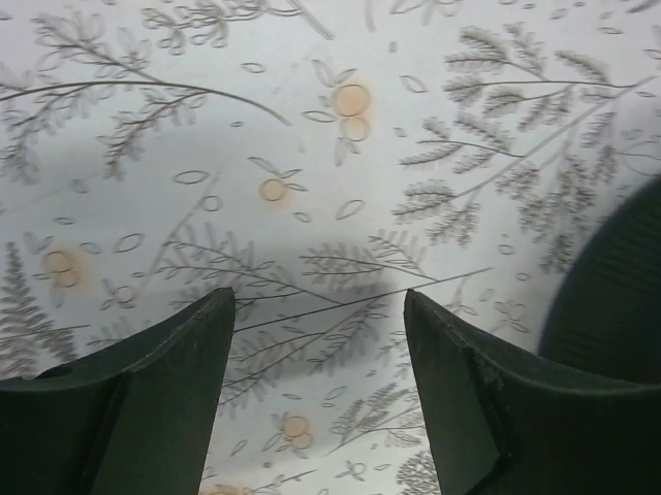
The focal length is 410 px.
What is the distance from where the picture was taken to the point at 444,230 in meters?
0.161

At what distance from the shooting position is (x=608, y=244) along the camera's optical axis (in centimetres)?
17.3

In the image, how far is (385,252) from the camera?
0.159m

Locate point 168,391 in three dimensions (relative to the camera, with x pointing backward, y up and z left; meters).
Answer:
(-0.089, -0.031, 0.034)

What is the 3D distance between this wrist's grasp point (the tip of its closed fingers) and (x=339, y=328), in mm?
20

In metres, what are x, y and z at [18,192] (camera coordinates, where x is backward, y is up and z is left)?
(-0.133, 0.020, 0.101)

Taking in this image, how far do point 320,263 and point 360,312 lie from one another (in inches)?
1.05

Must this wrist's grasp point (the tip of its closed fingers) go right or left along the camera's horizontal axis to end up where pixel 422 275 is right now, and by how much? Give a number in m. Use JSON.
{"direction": "right", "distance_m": 0.042}

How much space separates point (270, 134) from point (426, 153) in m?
0.059

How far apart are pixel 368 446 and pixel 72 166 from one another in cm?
15.9

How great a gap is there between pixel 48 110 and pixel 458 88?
14.2 cm

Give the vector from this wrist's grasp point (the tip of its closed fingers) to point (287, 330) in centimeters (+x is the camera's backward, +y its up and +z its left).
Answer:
(-0.9, -1.3, 1.2)

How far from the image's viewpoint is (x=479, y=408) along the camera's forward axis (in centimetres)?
7.8

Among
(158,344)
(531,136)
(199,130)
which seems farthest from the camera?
(531,136)

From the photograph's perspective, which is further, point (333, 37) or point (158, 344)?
point (333, 37)

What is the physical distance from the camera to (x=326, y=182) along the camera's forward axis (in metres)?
0.150

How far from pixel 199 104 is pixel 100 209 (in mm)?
50

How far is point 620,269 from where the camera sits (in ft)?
0.568

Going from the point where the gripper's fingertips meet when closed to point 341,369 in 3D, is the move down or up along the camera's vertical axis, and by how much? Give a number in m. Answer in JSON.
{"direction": "down", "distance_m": 0.031}

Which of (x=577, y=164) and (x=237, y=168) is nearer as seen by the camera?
(x=237, y=168)

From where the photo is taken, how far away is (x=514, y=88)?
0.506ft

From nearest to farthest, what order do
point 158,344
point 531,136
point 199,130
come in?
point 158,344 → point 199,130 → point 531,136

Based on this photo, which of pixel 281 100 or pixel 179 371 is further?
pixel 281 100

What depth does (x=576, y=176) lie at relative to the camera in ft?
0.546

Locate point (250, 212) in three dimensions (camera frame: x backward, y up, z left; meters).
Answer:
(-0.147, 0.014, 0.026)

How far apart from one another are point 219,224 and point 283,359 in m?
0.059

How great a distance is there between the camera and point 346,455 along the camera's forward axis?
17.5cm
